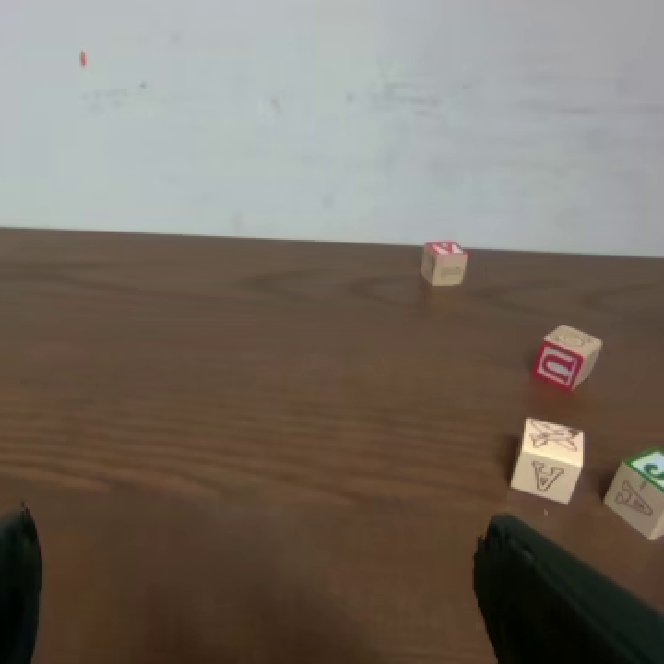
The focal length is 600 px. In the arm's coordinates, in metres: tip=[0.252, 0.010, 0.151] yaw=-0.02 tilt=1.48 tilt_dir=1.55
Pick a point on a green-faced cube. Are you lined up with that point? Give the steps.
Green-faced cube: pixel (655, 489)
Going straight down, the gripper lands: below the picture
Offset right in the picture ≈ 0.200 m
Offset up in the picture ≈ 0.146 m
Picture right, in the arm's axes = (cos(yaw), sin(yaw)) = (cos(-0.02), sin(-0.02)) = (1.000, -0.020)
Picture up, in the arm's axes = (-sin(yaw), cos(yaw)) = (0.020, 1.000)
Move = offset right × picture right + offset up × picture up = 0.200 × (1.000, -0.020) + 0.146 × (0.020, 1.000) = (0.203, 0.142) m
Goal = tip + move = (0.252, 0.010) + (0.203, 0.142) = (0.455, 0.152) m
Distance to move = √(0.203² + 0.142²) = 0.248 m
Lined up (within 0.02 m)? 0.248 ≥ 0.02, so no
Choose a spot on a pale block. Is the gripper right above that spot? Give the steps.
Pale block: pixel (548, 463)
Going straight down, the gripper lands: below the picture
Offset right in the picture ≈ 0.156 m
Offset up in the picture ≈ 0.166 m
Picture right, in the arm's axes = (cos(yaw), sin(yaw)) = (cos(-0.02), sin(-0.02)) = (1.000, -0.020)
Picture up, in the arm's axes = (-sin(yaw), cos(yaw)) = (0.020, 1.000)
Move = offset right × picture right + offset up × picture up = 0.156 × (1.000, -0.020) + 0.166 × (0.020, 1.000) = (0.159, 0.163) m
Goal = tip + move = (0.252, 0.010) + (0.159, 0.163) = (0.411, 0.173) m
Distance to move = √(0.159² + 0.163²) = 0.228 m
Lined up (within 0.02 m)? 0.228 ≥ 0.02, so no
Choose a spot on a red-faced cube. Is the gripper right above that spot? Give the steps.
Red-faced cube: pixel (570, 351)
Going straight down, the gripper lands: below the picture
Offset right in the picture ≈ 0.208 m
Offset up in the picture ≈ 0.263 m
Picture right, in the arm's axes = (cos(yaw), sin(yaw)) = (cos(-0.02), sin(-0.02)) = (1.000, -0.020)
Picture up, in the arm's axes = (-sin(yaw), cos(yaw)) = (0.020, 1.000)
Move = offset right × picture right + offset up × picture up = 0.208 × (1.000, -0.020) + 0.263 × (0.020, 1.000) = (0.213, 0.259) m
Goal = tip + move = (0.252, 0.010) + (0.213, 0.259) = (0.465, 0.269) m
Distance to move = √(0.213² + 0.259²) = 0.335 m
Lined up (within 0.02 m)? 0.335 ≥ 0.02, so no
